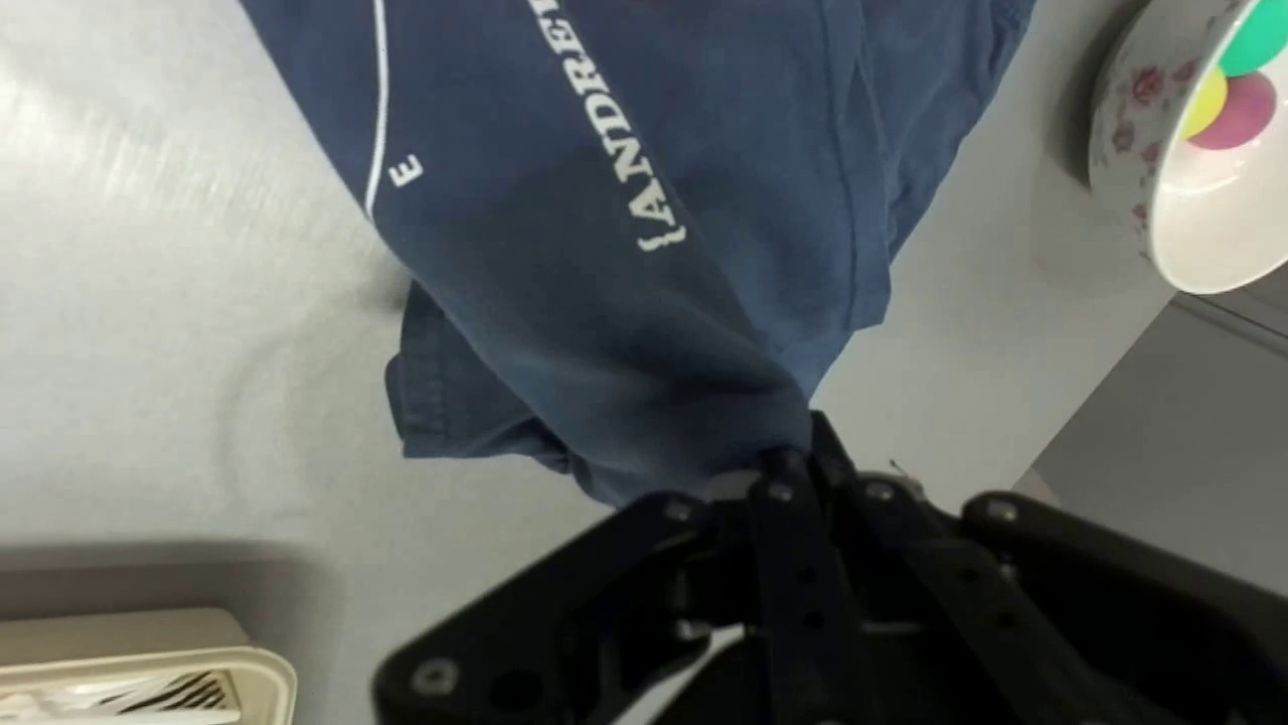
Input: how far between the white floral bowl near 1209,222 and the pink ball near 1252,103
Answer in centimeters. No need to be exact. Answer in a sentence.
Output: Taking depth into account, the white floral bowl near 1209,222 and the pink ball near 1252,103 are 6 centimetres apart.
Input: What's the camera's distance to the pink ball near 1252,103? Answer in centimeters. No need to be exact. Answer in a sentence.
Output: The distance from the camera to the pink ball near 1252,103 is 36 centimetres.
